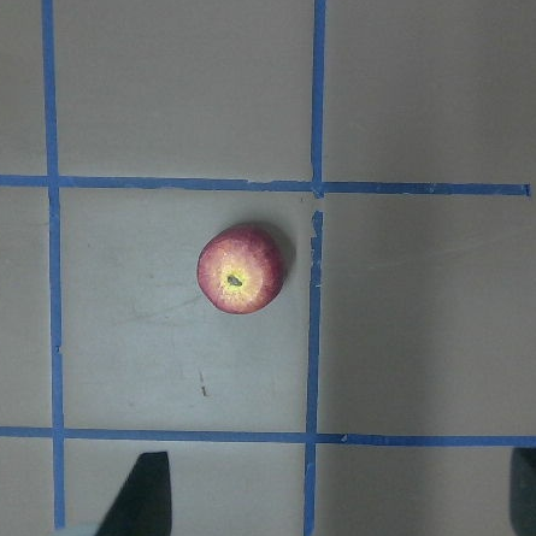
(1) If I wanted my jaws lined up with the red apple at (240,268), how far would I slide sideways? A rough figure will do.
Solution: Left by 2 in
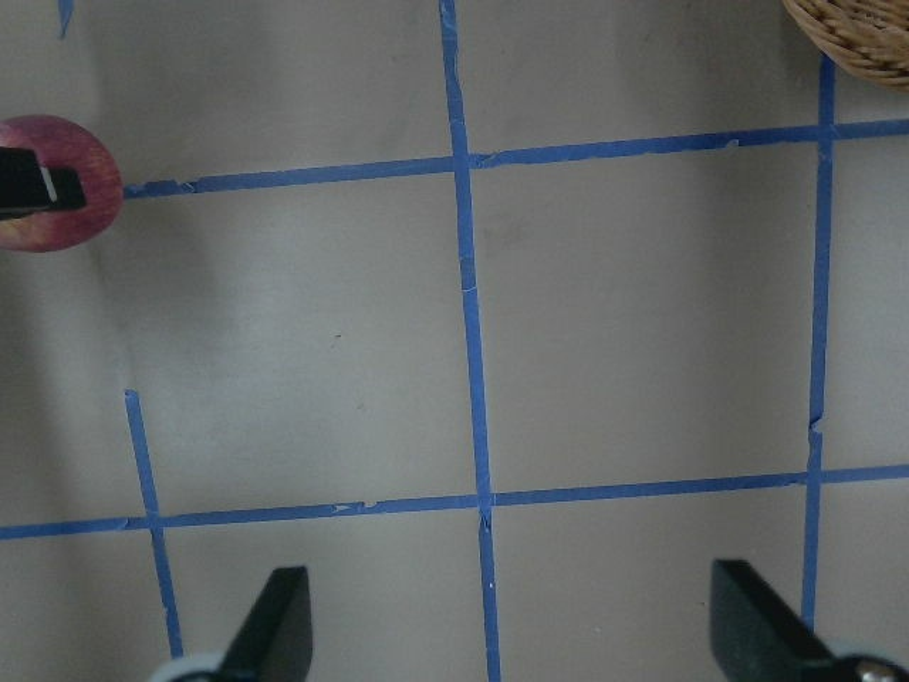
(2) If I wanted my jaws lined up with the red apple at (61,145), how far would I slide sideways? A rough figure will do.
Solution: Left by 9 in
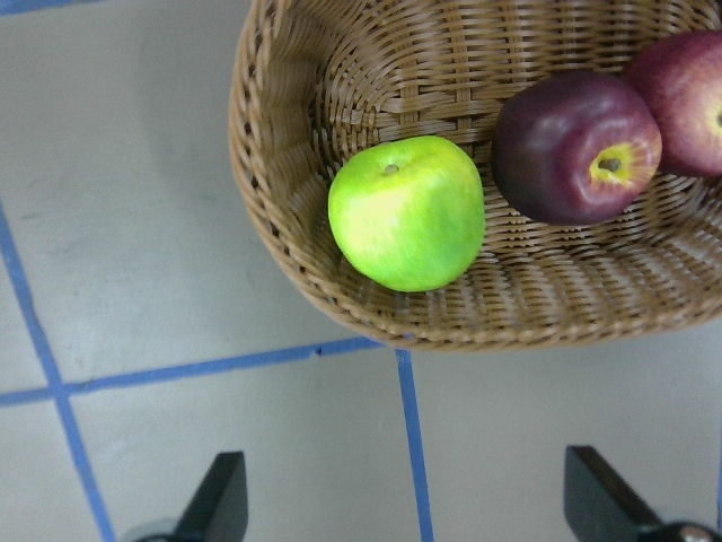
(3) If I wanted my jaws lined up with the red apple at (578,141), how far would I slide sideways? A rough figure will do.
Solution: Right by 3 in
